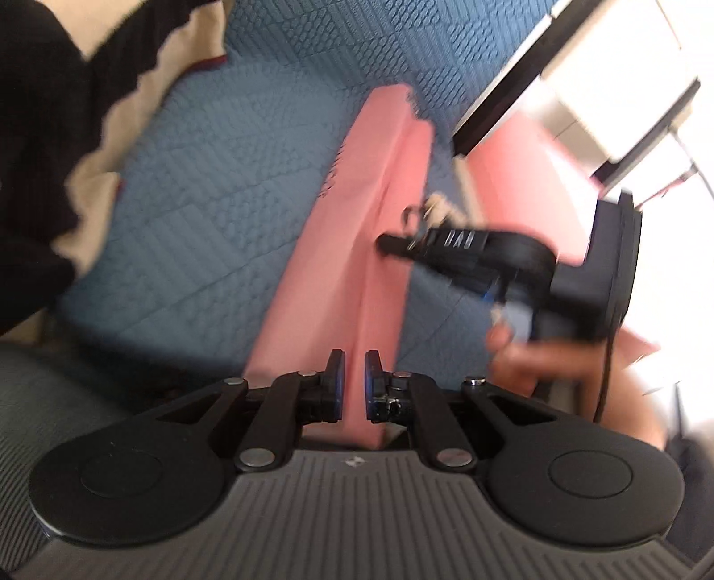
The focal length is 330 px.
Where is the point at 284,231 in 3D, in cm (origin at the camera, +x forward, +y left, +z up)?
(26.7, 6.1, 3.6)

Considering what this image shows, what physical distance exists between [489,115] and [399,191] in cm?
25.3

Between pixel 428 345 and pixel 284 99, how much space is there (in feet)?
1.014

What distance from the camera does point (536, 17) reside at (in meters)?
0.319

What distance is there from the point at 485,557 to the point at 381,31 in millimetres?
486

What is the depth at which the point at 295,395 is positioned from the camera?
0.291 feet

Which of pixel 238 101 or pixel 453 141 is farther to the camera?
pixel 453 141

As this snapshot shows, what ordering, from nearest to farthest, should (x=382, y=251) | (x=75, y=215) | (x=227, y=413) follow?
(x=227, y=413) → (x=75, y=215) → (x=382, y=251)

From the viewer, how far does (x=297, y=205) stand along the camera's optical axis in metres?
0.286

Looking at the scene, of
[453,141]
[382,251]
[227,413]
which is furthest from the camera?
[453,141]

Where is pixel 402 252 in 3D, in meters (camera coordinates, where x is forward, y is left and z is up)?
(0.268, -0.033, 0.019)

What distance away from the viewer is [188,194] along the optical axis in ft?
0.774

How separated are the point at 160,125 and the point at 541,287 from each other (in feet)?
1.076

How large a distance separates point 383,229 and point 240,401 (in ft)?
0.755

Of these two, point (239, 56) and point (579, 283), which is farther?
point (239, 56)

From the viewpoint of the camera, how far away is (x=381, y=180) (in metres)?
0.297

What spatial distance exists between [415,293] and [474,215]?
17.2 centimetres

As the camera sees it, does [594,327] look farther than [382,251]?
No

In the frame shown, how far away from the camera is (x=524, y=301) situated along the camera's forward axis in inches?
8.31

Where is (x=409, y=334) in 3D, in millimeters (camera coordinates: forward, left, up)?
(288, -41, -49)

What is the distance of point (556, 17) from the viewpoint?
32.7 cm

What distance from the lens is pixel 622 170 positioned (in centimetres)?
54.5

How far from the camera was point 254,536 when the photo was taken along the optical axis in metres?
0.039
